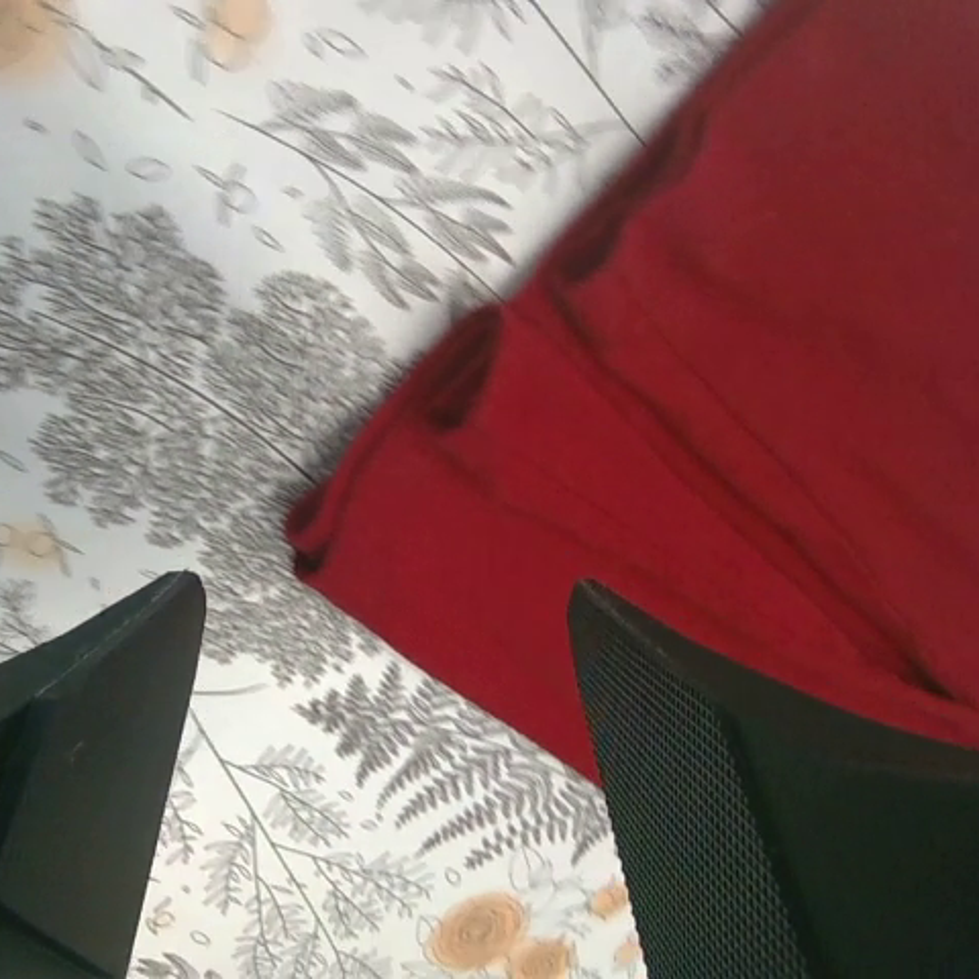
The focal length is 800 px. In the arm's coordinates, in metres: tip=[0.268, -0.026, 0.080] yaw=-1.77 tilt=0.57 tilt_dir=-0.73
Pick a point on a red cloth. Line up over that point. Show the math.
Red cloth: pixel (757, 408)
Where the gripper would land: (302, 470)
Offset right in the picture ≈ 0.136 m
Offset up in the picture ≈ 0.007 m
Picture right, in the arm's axes = (cos(yaw), sin(yaw)) = (cos(-1.77), sin(-1.77)) = (-0.198, -0.980)
Picture up, in the arm's axes = (-sin(yaw), cos(yaw)) = (0.980, -0.198)
Move = offset right * picture right + offset up * picture up = 0.136 * (-0.198, -0.980) + 0.007 * (0.980, -0.198) = (-0.020, -0.135) m
New position = tip + move = (0.268, -0.026) + (-0.020, -0.135) = (0.248, -0.161) m
Distance to move = sqrt((-0.020)^2 + (-0.135)^2) = 0.136 m
Lined up to begin with (within 0.02 m)? 0.136 >= 0.02, so no
